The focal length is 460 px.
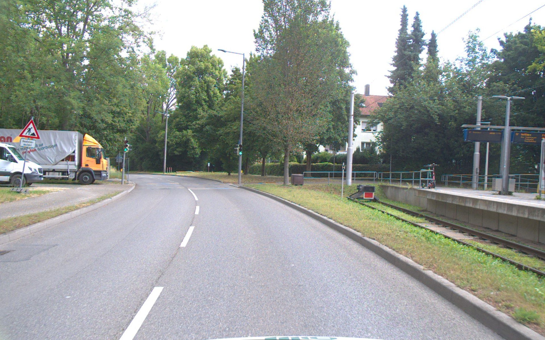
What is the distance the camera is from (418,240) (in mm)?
8578

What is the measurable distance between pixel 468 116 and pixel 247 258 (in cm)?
3311

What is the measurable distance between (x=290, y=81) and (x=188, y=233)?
18863 millimetres

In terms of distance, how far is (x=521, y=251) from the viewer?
1215 cm

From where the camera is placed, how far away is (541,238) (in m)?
13.8

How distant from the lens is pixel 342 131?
41.5m

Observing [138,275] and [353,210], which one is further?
[353,210]

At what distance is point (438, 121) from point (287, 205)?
993 inches

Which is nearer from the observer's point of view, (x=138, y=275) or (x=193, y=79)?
(x=138, y=275)

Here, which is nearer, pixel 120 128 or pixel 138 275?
pixel 138 275

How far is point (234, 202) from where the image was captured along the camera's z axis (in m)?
19.4

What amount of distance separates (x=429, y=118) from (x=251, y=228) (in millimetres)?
29793

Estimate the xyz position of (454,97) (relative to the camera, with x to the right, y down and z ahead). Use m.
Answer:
(14.39, -5.43, 37.07)

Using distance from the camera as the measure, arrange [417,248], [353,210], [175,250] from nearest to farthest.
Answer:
1. [417,248]
2. [175,250]
3. [353,210]

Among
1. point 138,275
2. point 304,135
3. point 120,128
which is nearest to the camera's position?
point 138,275

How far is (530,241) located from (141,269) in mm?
11859

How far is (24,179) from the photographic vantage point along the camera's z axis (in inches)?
990

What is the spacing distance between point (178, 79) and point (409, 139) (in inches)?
1927

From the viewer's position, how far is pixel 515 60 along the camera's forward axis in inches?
1584

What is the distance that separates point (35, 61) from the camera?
103 feet

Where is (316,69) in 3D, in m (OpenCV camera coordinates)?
(2.47, -5.79, 28.41)

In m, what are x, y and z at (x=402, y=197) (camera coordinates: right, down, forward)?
(7.65, 1.74, 28.04)

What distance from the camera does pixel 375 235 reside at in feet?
29.9
